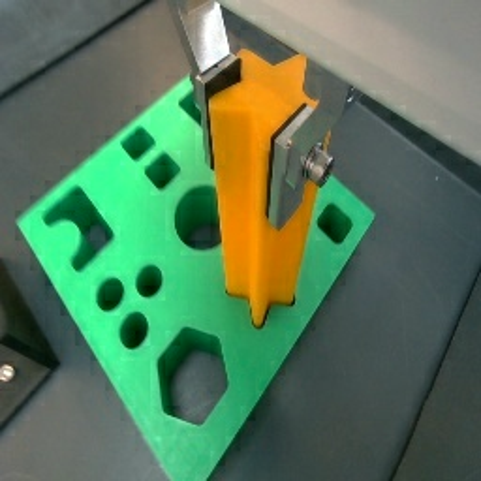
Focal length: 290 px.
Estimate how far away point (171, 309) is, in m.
0.232
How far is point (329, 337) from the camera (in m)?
0.276
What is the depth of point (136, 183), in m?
0.278
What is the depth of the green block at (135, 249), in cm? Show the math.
Actual size ≈ 23.9 cm
Opposite edges: (50, 193), (288, 351)
Size in the image = sqrt((288 - 50)^2 + (351 - 193)^2) = 286 px
Depth = focal length * actual size / size in the image = 290 * 23.9 / 286 = 24.2 cm
